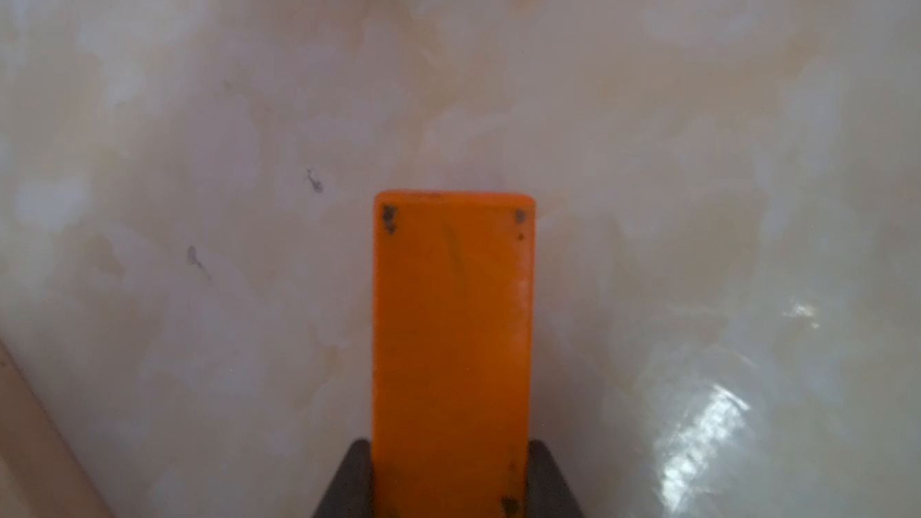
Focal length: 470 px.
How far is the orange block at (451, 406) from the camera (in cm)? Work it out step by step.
Real size ≈ 2.7 cm
Edge pixels: (373, 404), (528, 408)
Apparent size = sqrt((528 - 373)^2 + (408 - 404)^2) = 155 px
Depth = focal length * real size / apparent size = 470 * 2.7 / 155 = 8.2 cm
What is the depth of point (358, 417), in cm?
11.3
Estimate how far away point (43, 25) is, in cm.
13.8
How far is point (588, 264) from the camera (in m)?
0.106
